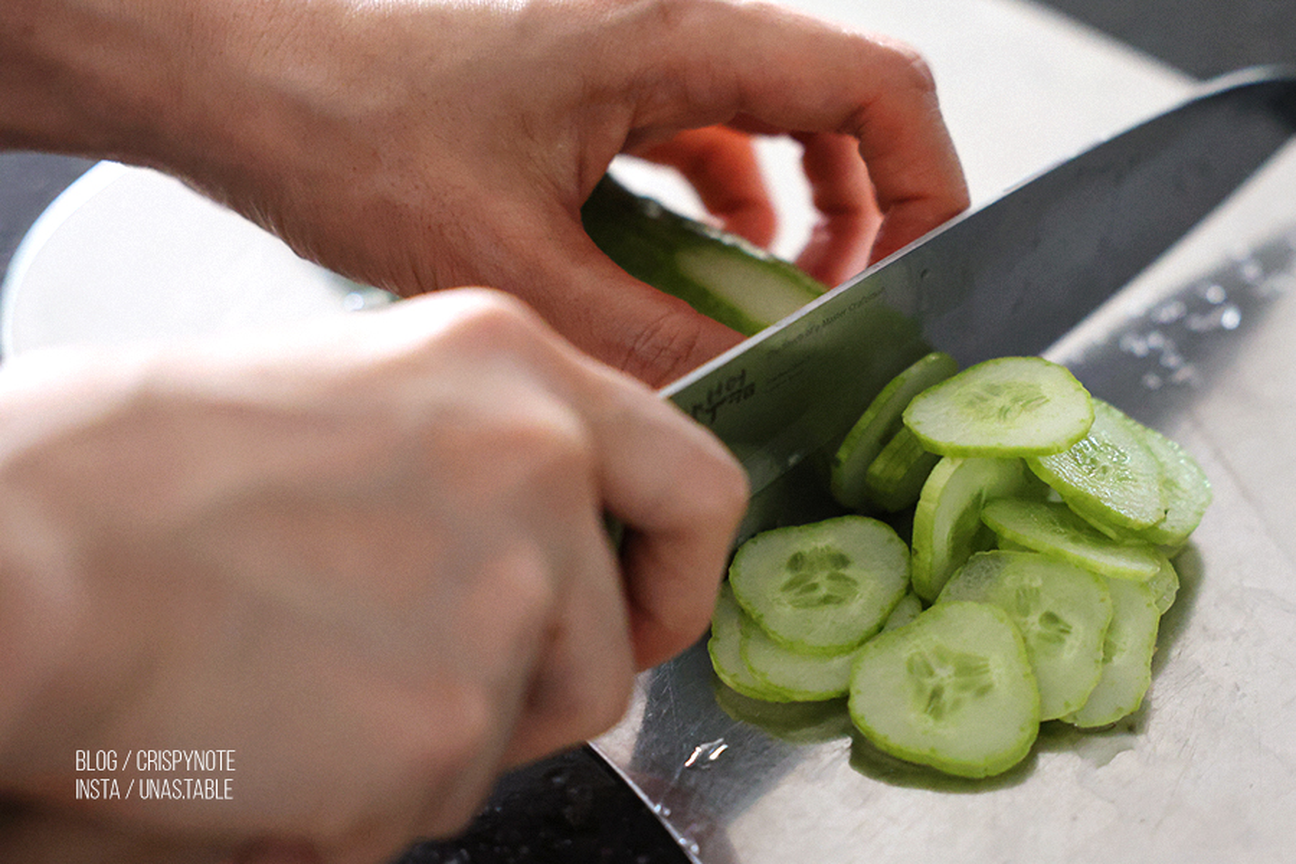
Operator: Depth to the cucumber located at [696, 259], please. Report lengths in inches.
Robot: 14.9 in
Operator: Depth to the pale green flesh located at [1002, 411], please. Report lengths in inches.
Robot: 12.0 in
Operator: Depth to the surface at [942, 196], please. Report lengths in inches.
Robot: 14.3 in
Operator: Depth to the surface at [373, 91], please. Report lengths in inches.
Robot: 13.0 in
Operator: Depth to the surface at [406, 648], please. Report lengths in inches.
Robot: 8.3 in
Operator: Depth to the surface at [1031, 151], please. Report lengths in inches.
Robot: 18.8 in
